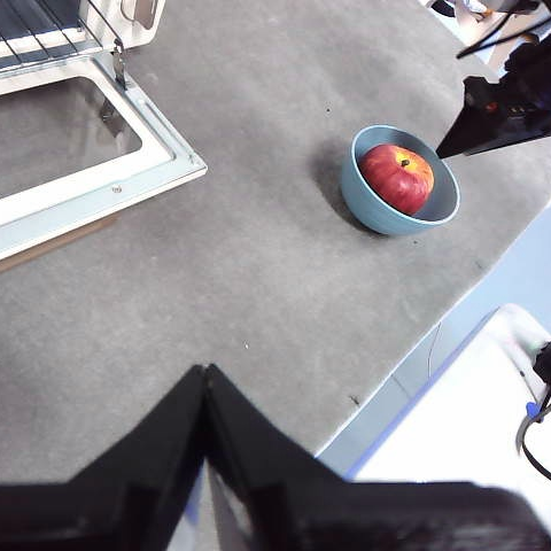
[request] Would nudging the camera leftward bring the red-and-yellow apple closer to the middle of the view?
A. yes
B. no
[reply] B.
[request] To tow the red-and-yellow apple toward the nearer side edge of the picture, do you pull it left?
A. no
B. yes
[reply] A.
